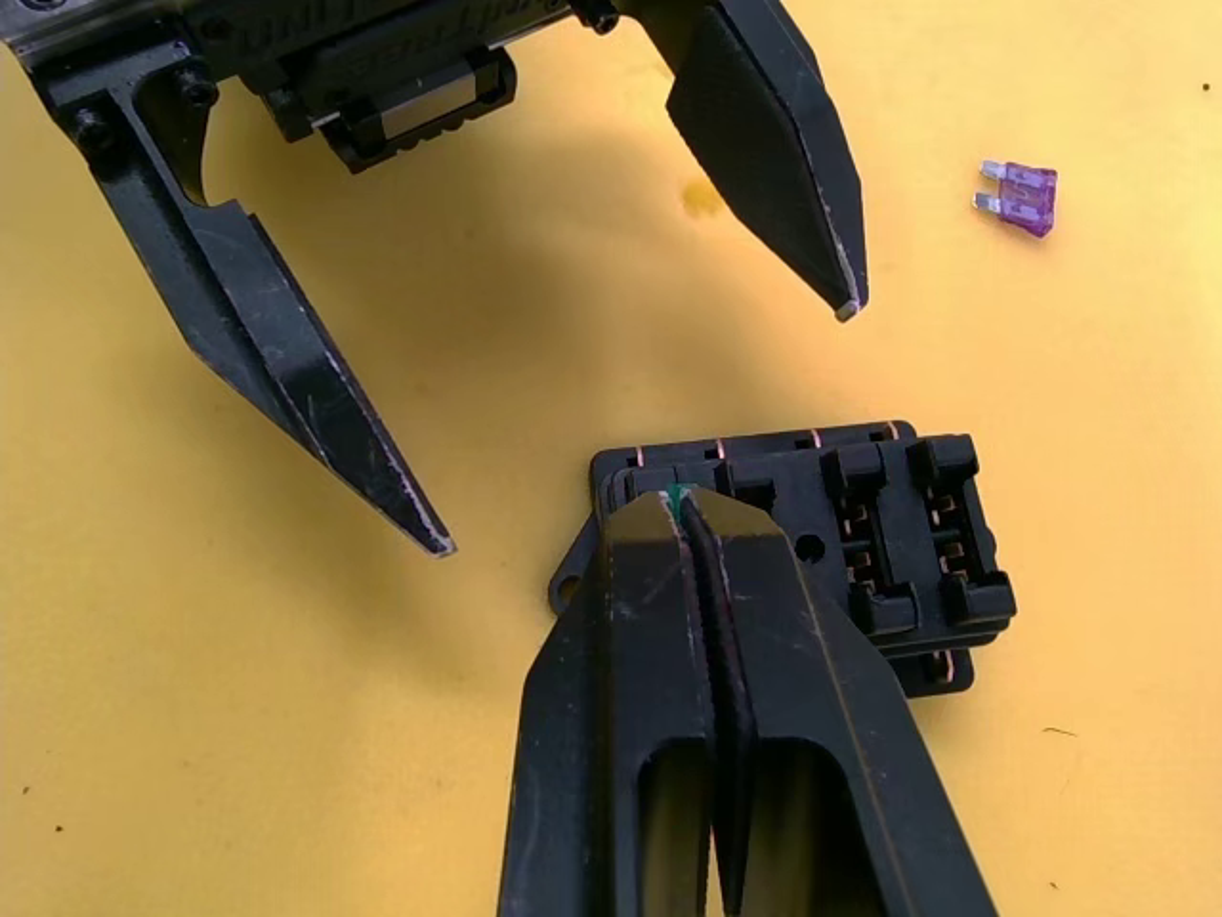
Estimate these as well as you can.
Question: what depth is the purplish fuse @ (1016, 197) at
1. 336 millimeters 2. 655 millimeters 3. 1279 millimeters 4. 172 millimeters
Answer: 4

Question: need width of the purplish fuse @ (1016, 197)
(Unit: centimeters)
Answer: 1.8 centimeters

